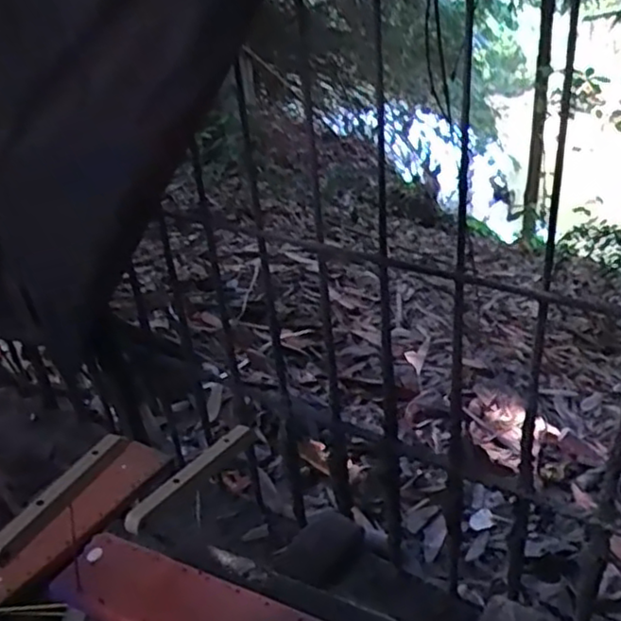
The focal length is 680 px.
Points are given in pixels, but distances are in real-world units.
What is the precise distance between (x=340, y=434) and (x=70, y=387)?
97.1 cm

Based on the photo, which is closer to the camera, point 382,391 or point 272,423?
point 272,423

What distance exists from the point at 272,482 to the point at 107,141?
56.19 inches

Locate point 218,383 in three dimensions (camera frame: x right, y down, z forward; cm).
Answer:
(-37.1, 29.5, 272.8)

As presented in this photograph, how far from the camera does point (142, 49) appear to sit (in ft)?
2.735

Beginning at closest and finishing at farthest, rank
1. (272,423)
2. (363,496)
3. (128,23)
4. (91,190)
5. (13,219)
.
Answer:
(128,23) < (91,190) < (13,219) < (363,496) < (272,423)

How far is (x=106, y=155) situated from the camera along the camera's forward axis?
1037 millimetres

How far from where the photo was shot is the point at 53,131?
1.046 m

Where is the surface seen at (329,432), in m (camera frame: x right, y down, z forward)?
(0.070, 0.450, 2.486)

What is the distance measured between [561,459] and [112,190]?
198.7 centimetres

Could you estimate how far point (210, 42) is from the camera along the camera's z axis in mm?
756

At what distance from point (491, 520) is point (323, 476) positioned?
0.530 meters

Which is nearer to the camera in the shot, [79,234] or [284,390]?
[79,234]

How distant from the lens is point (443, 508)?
2043mm

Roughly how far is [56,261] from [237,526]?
684mm

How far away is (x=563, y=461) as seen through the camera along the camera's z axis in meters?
2.459

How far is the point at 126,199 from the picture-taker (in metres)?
1.107

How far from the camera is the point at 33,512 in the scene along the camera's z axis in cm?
61.1

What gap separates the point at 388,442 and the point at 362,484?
0.166 meters

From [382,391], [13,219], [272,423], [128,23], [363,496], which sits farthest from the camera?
[382,391]

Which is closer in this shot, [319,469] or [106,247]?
[106,247]

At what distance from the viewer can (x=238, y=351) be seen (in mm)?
2943

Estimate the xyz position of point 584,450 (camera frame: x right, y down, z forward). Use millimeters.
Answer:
(1013, 517, 2500)
